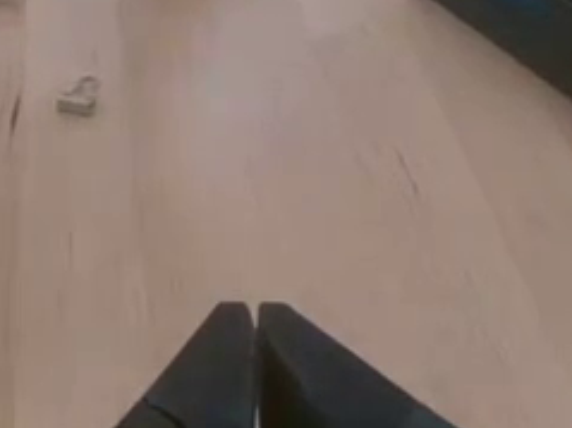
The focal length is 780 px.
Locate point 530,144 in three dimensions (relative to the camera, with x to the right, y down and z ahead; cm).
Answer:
(10.3, -3.0, 35.1)

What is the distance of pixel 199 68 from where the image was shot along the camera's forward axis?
0.368 meters

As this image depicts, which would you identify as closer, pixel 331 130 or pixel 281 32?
pixel 331 130

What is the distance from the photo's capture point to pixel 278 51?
0.381 meters

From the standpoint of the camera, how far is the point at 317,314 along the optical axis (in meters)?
0.284

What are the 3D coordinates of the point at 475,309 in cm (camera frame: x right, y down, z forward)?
(6.7, 3.5, 29.2)

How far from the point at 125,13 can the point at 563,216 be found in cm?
22.8

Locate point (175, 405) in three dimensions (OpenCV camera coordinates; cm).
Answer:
(-1.1, 1.8, 7.3)

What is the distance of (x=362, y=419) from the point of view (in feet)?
0.240

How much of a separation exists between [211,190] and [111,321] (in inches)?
2.90

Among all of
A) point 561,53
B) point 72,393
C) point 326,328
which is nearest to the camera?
point 72,393

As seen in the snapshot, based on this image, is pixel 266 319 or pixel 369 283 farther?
pixel 369 283

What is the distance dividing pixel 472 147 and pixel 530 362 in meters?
0.105

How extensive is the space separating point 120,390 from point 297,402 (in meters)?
0.184

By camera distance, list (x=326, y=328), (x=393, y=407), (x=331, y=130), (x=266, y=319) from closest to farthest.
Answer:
(x=393, y=407), (x=266, y=319), (x=326, y=328), (x=331, y=130)

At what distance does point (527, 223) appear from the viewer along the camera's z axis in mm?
322

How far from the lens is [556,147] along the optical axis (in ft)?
1.153

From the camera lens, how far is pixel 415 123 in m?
0.355

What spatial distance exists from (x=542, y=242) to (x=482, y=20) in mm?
134

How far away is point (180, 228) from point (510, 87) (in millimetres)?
174

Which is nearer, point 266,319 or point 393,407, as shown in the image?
point 393,407

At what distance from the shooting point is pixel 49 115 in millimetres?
339

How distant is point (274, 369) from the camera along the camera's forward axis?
0.092 meters
